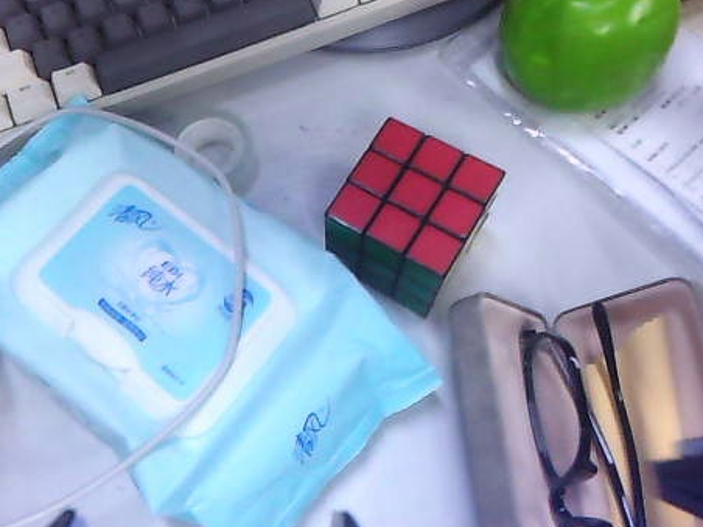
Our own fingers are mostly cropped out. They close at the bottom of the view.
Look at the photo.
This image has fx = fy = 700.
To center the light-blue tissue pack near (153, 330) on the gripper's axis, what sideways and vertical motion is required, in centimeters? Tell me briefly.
Shift 4.4 cm left and 10.1 cm down.
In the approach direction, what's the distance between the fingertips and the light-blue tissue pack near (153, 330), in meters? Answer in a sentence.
Along the gripper's pointing direction, the light-blue tissue pack near (153, 330) lies ahead of the fingertips by 0.180 m.
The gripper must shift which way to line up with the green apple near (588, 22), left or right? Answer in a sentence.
Aligning the TCP with the green apple near (588, 22) requires a shift to the right.
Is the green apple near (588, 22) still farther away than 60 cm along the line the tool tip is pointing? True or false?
False
